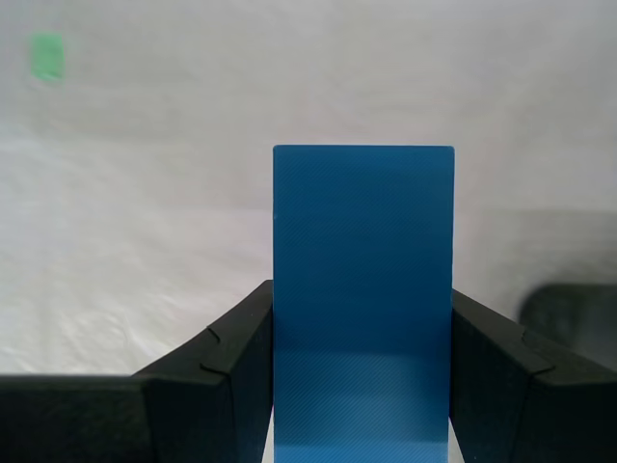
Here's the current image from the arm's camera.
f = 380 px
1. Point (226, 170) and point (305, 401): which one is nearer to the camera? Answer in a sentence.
Of point (226, 170) and point (305, 401), the one in front from the camera's view is point (305, 401).
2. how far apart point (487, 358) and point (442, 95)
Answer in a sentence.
The distance of point (487, 358) from point (442, 95) is about 19.4 centimetres.
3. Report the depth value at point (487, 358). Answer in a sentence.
The camera sees point (487, 358) at a depth of 6.9 centimetres.
